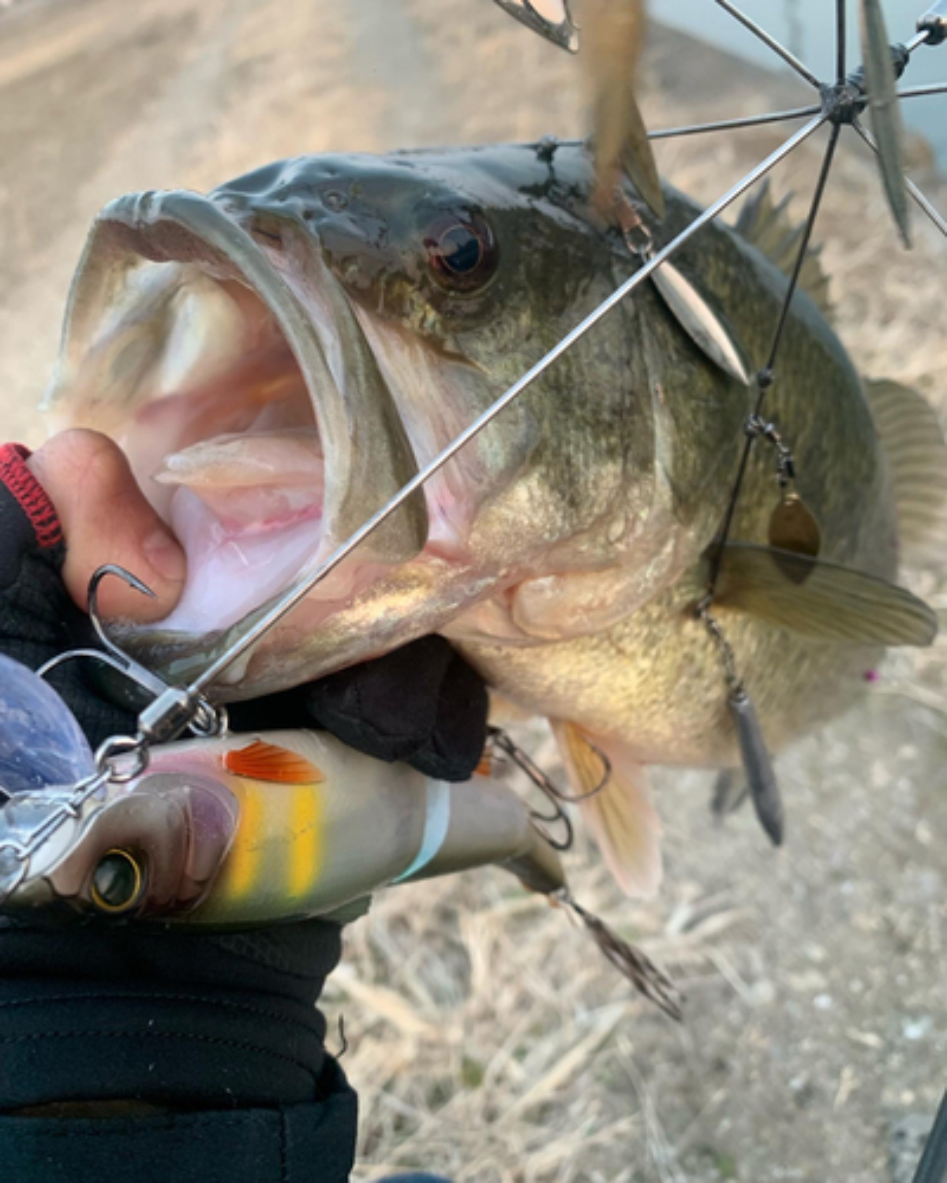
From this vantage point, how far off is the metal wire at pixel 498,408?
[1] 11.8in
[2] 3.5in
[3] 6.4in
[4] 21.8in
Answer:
1
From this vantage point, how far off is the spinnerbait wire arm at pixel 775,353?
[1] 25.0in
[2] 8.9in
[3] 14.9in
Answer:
3
